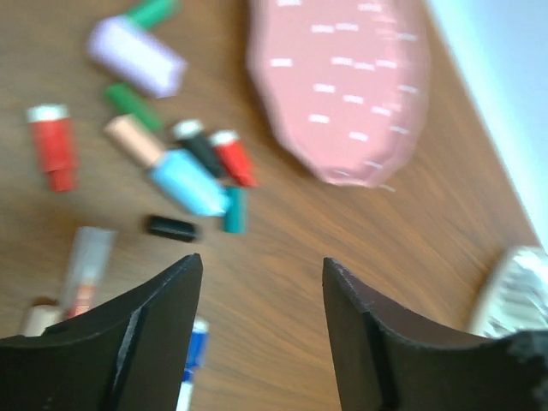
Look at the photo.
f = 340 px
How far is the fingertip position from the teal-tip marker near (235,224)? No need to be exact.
8 cm.

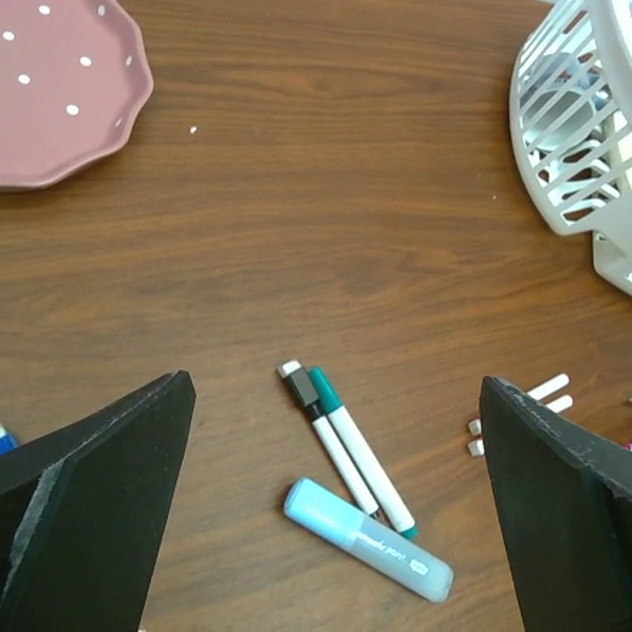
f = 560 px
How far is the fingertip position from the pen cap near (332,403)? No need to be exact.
21 cm.

